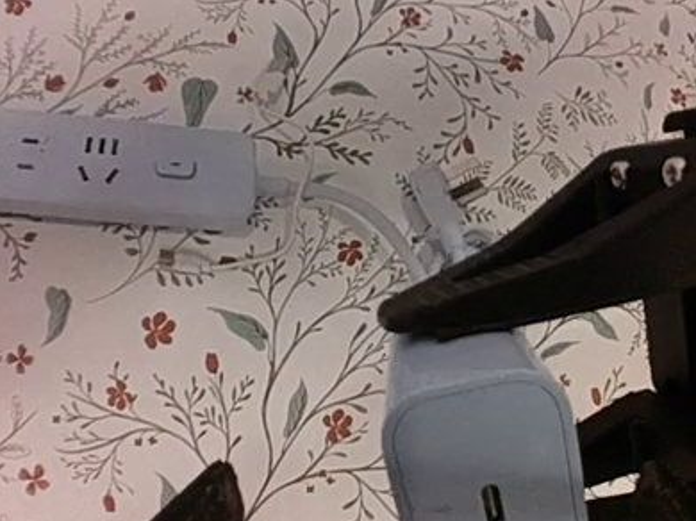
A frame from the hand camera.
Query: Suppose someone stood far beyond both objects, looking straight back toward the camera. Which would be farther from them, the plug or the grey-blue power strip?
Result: The plug.
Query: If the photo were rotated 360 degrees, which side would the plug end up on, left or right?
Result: Right.
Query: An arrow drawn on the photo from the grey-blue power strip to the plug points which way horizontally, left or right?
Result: Right.
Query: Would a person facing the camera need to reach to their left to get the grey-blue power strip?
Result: No.
